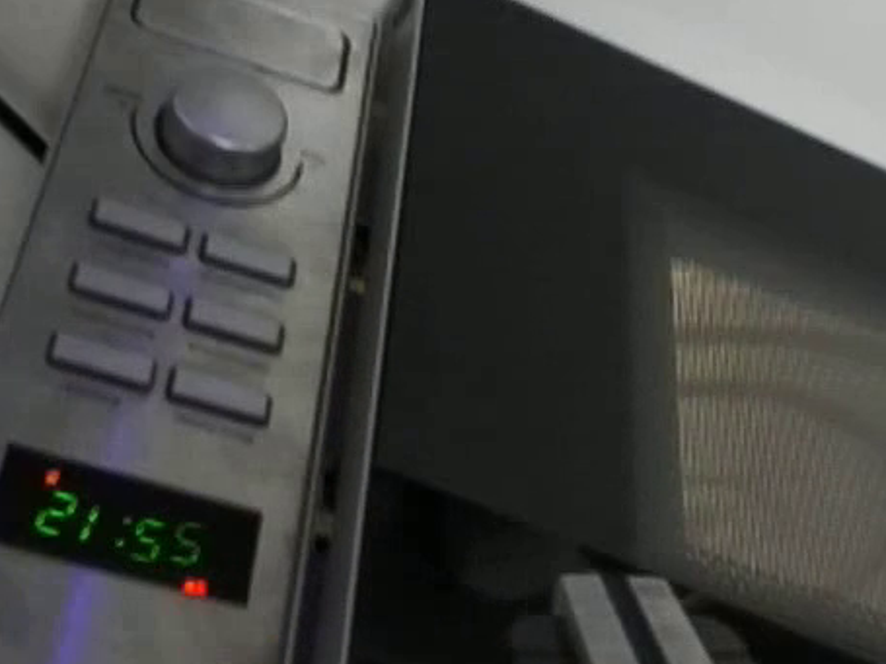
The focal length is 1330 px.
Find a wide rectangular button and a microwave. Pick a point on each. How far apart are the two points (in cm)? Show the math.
Wide rectangular button: pixel (73, 353), depth ≈ 28.9 cm
Microwave: pixel (696, 363), depth ≈ 33.4 cm
Offset in the image plane ≈ 14.7 cm
Depth offset = 33.4 − 28.9 = 4.5 cm
Distance = √(offset in the image plane² + depth offset²) = √(14.7² + 4.5²) = 15.4 cm
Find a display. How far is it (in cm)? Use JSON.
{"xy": [73, 513], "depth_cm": 27.1}
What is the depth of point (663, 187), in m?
0.366
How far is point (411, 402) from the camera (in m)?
0.287
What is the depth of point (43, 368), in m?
0.287
